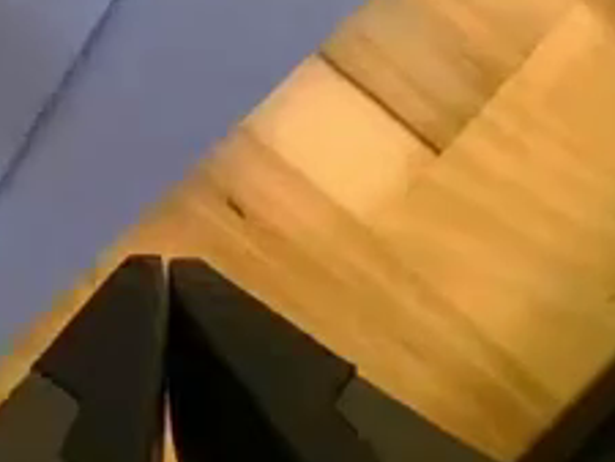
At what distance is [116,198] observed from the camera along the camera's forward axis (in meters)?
0.12

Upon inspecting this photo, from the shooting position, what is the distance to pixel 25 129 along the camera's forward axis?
0.12 meters

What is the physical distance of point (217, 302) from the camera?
0.291ft

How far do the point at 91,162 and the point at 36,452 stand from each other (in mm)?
70

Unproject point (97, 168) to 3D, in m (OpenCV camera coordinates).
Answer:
(-0.030, -0.009, 0.124)

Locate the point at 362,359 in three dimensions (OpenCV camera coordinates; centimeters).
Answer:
(0.7, 1.9, 14.0)

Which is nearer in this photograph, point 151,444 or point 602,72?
point 151,444

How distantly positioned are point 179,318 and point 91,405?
23 millimetres

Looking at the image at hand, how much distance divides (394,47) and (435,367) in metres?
0.05

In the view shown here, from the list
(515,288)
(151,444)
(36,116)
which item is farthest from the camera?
(515,288)

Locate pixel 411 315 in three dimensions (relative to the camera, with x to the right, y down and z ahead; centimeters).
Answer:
(1.4, 1.2, 14.0)

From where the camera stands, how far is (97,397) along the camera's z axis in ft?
0.22

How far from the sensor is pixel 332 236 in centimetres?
13.5

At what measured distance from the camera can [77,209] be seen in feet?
0.41

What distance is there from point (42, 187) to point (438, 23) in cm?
6.1

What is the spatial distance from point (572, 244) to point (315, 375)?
0.256 ft

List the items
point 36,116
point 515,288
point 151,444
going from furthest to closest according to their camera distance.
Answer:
point 515,288 → point 36,116 → point 151,444

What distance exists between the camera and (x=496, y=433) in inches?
5.79

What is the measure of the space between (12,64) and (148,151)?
23mm

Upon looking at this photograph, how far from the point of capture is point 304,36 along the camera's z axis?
12.6cm

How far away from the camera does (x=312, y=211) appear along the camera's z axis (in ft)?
0.44

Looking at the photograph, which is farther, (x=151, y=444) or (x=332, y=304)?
(x=332, y=304)
